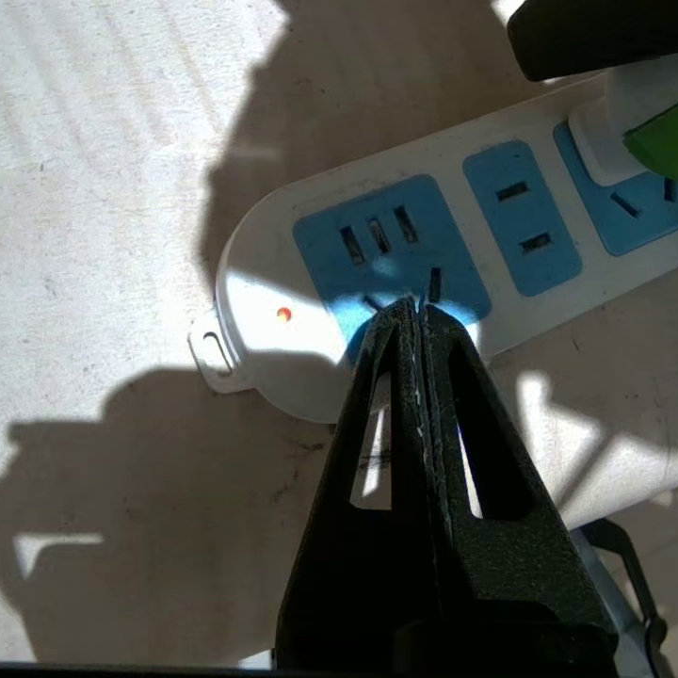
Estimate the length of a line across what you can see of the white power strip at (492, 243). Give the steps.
True span ~ 5.0 cm
Edge pixels: (446, 130), (530, 337)
Span in the image = sqrt((530 - 446)**2 + (337 - 130)**2) = 223 px
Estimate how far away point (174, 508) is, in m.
0.141
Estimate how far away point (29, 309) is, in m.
0.139
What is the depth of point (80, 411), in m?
0.138
